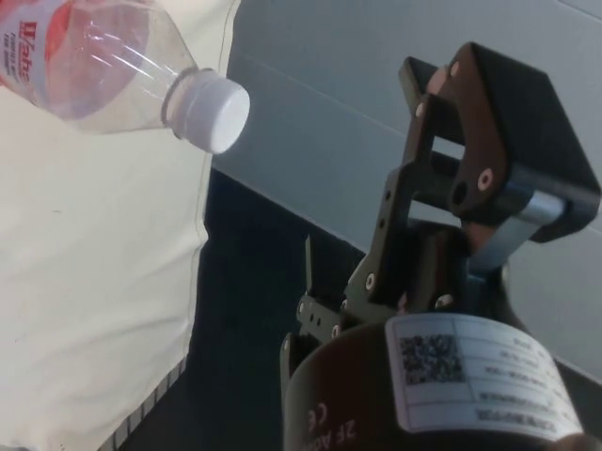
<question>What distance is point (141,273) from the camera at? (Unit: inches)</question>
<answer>32 inches</answer>
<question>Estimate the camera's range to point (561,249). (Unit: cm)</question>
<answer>121 centimetres</answer>
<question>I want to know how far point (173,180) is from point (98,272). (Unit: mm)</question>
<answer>151 millimetres</answer>
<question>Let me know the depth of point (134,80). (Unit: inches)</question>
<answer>9 inches</answer>
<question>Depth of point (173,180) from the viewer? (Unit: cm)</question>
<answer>75 centimetres</answer>
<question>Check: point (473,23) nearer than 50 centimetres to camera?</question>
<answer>nope</answer>
